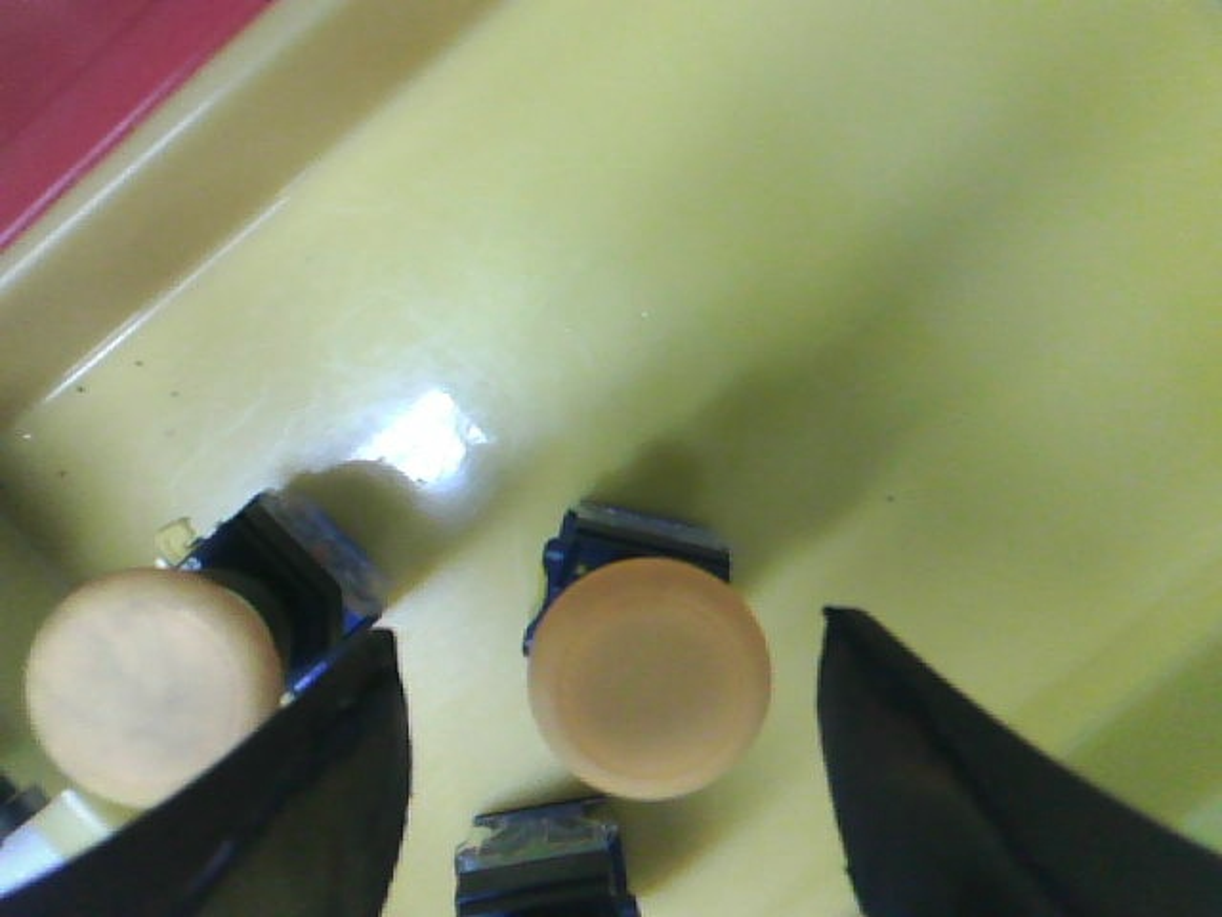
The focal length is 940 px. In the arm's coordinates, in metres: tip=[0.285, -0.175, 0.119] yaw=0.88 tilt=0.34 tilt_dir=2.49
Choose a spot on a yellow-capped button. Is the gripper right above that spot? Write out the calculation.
Yellow-capped button: pixel (650, 673)
Going straight down, the gripper lands at: (629, 635)
Error right in the image ≈ 0.003 m
Error up in the image ≈ -0.007 m
Image right, in the arm's axes = (cos(yaw), sin(yaw)) = (cos(0.88), sin(0.88)) = (0.637, 0.771)
Image up, in the arm's axes = (-sin(yaw), cos(yaw)) = (-0.771, 0.637)
Move = error right × image right + error up × image up = 0.003 × (0.637, 0.771) + (-0.007) × (-0.771, 0.637) = (0.007, -0.002) m
Goal = tip + move = (0.285, -0.175) + (0.007, -0.002) = (0.292, -0.177) m
Length of the move = √(0.007² + (-0.002)²) = 0.007 m
Lined up (within 0.02 m)? 0.007 < 0.02, so yes
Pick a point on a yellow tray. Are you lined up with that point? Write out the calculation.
Yellow tray: pixel (821, 251)
Going straight down, the gripper lands at: (629, 635)
Error right in the image ≈ 0.046 m
Error up in the image ≈ 0.072 m
Image right, in the arm's axes = (cos(yaw), sin(yaw)) = (cos(0.88), sin(0.88)) = (0.637, 0.771)
Image up, in the arm's axes = (-sin(yaw), cos(yaw)) = (-0.771, 0.637)
Move = error right × image right + error up × image up = 0.046 × (0.637, 0.771) + 0.072 × (-0.771, 0.637) = (-0.026, 0.081) m
Goal = tip + move = (0.285, -0.175) + (-0.026, 0.081) = (0.259, -0.094) m
Length of the move = √((-0.026)² + 0.081²) = 0.085 m
Lined up (within 0.02 m)? 0.085 ≥ 0.02, so no
